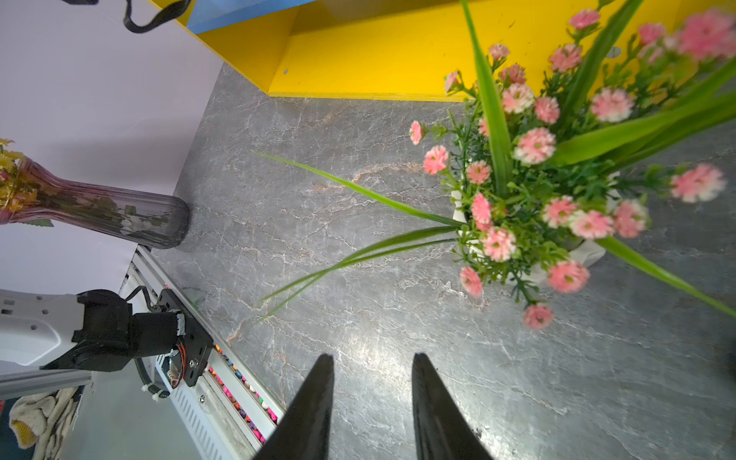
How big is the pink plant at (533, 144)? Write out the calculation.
Actual size ≈ 1.1 cm
Edges: (521, 137), (550, 156)
Size in pixels = sqrt((550 - 521)^2 + (156 - 137)^2) = 35 px
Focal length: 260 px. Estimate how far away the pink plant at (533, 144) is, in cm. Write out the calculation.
Distance from the camera = focal length * actual size / size in pixels = 260 * 1.1 / 35 = 8.2 cm
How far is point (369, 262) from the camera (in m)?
0.286
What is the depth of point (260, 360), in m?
0.337
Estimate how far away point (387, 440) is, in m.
0.235
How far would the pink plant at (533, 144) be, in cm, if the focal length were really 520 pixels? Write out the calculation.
Distance from the camera = focal length * actual size / size in pixels = 520 * 1.1 / 35 = 16.3 cm
